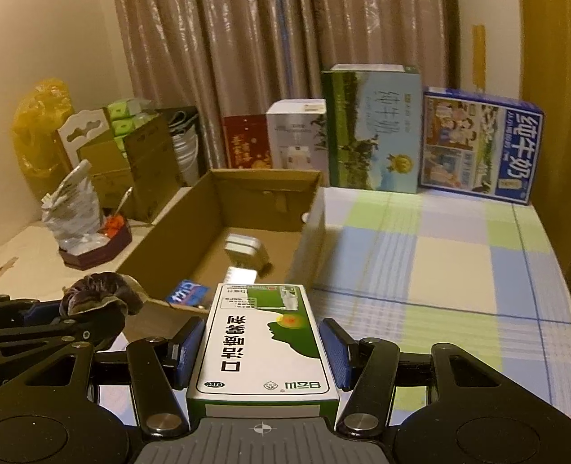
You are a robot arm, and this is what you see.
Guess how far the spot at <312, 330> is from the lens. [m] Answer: 0.117 metres.
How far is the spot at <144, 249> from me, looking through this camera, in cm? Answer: 43.3 centimetres.
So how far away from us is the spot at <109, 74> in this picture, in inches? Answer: 68.6 inches.
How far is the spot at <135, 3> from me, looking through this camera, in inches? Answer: 59.9 inches.
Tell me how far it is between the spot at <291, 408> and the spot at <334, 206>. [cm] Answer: 64.5 centimetres.
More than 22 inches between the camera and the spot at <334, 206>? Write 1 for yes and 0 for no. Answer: 1
